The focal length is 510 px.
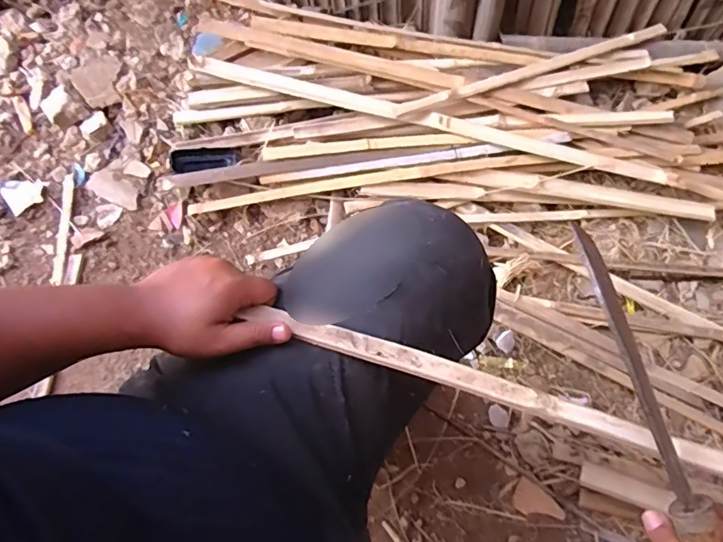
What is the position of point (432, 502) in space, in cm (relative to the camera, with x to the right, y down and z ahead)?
(10.8, 34.8, 76.4)

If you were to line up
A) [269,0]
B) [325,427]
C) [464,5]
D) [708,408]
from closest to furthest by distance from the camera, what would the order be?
[325,427], [708,408], [464,5], [269,0]

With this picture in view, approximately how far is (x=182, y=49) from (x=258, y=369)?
2.546 ft

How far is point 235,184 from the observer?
0.914m

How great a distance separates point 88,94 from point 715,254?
1185 millimetres

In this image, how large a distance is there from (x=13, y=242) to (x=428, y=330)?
0.837 meters

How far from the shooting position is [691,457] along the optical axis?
357 mm

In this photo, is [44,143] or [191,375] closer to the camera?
[191,375]

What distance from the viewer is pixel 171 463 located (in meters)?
0.352

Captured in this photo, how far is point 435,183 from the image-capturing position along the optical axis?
876mm

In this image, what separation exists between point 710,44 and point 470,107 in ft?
1.682

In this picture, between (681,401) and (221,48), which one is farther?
(221,48)

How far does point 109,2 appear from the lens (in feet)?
3.452

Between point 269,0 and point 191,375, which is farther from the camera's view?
point 269,0

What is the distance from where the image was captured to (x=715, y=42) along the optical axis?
945 mm

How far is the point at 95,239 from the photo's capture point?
3.065 feet

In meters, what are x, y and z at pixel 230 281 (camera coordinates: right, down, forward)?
(-0.113, 0.009, 0.451)

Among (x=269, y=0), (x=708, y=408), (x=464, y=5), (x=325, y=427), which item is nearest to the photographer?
(x=325, y=427)

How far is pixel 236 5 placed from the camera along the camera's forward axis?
998mm

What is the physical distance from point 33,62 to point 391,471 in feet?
3.384

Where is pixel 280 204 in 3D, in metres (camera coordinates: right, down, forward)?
(-0.144, -0.120, 0.924)

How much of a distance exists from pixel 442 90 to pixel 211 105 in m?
0.419

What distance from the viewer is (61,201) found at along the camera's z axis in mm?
971
